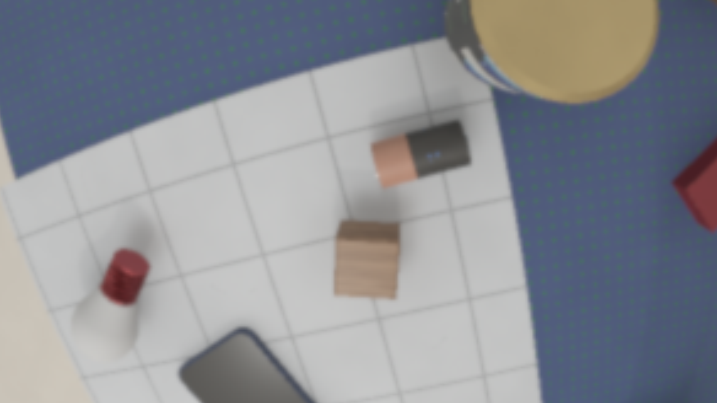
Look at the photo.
Q1. So how far is pixel (99, 242) from the can at (553, 11)? Give it in inches.
A1. 11.8 in.

Q2. Estimate depth: the cube at (367, 259). Give it in inches.
A2. 11.2 in.

Q3. What distance separates the battery at (421, 153) from the camera? Give it in inches.
A3. 10.9 in.

Q4. From this vantage point, how far off is the can at (553, 11)? Give it in inches.
A4. 7.0 in.

Q5. What's the depth to the bulb at (111, 310)? Give it in inches.
A5. 11.8 in.

